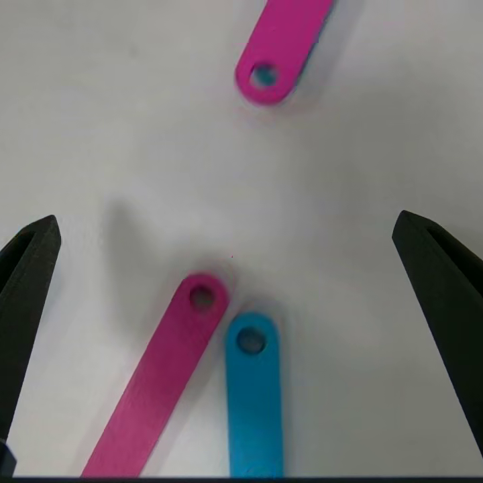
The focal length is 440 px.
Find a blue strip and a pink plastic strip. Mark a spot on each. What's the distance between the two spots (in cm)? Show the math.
Blue strip: pixel (253, 390), depth ≈ 14.3 cm
Pink plastic strip: pixel (191, 317), depth ≈ 14.7 cm
Offset in the image plane ≈ 3.1 cm
Depth offset = 14.7 − 14.3 = 0.4 cm
Straight-line distance = √(offset in the image plane² + depth offset²) = √(3.1² + 0.4²) = 3.1 cm
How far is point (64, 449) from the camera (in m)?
0.16
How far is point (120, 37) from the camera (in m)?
0.16
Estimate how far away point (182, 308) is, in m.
0.15
